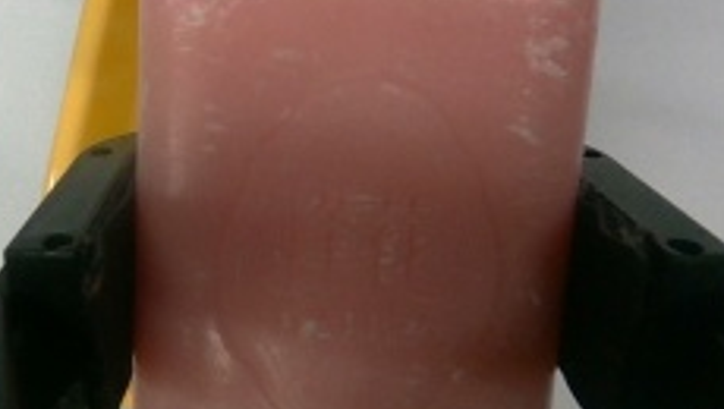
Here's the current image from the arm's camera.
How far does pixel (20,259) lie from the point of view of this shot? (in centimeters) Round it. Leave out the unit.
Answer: 6
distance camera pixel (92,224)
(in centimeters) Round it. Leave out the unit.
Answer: 7
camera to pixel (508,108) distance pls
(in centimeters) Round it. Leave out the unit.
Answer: 7
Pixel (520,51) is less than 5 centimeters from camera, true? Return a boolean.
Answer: False
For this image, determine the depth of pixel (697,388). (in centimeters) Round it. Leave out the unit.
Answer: 7
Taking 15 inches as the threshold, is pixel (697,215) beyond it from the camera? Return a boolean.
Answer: False
